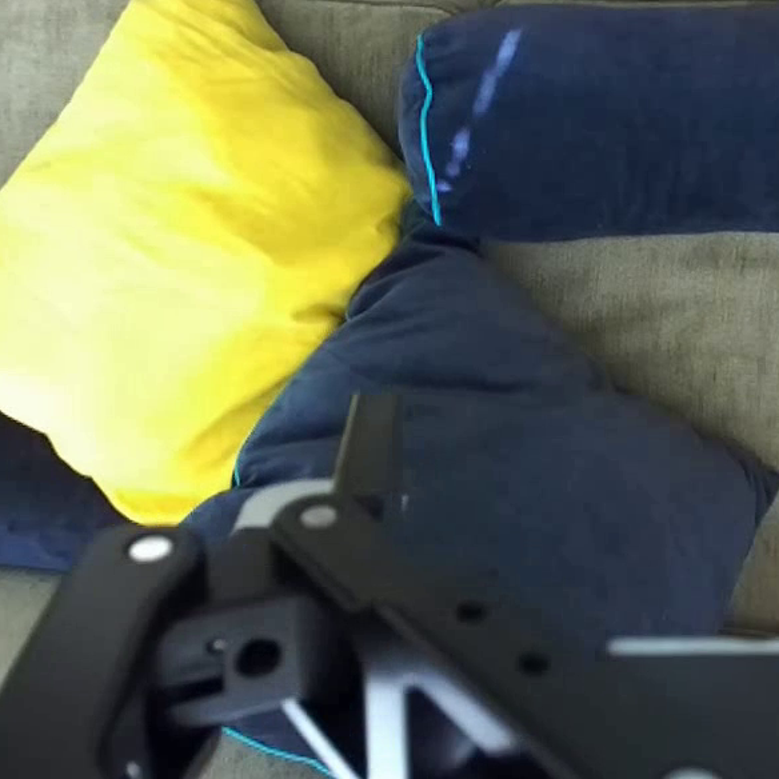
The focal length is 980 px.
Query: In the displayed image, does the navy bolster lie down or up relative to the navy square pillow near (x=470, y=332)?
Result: Up
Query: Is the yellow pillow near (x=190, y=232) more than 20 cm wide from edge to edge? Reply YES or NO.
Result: YES
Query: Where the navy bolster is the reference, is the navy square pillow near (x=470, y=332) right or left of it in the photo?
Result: Left
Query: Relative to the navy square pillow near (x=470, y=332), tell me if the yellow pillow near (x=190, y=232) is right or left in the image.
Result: Left
